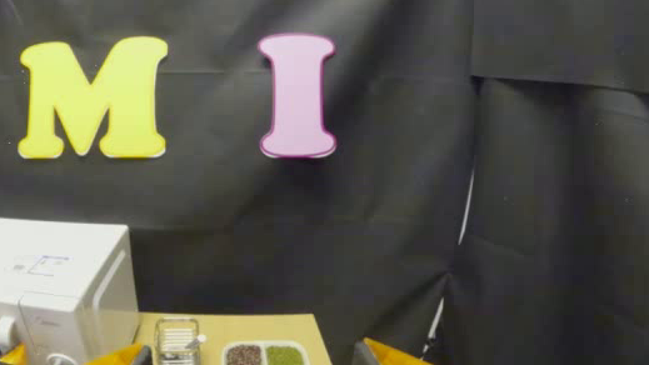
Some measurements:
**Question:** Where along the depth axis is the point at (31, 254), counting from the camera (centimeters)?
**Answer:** 50.5 centimeters

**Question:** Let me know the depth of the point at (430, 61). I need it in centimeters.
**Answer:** 91.7 centimeters

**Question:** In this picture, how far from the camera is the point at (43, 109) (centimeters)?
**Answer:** 74.9 centimeters

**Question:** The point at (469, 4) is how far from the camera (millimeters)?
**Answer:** 890 millimeters

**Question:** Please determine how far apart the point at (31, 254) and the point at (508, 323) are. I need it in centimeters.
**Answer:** 100.7 centimeters

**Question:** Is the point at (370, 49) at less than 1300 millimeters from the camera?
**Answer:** Yep

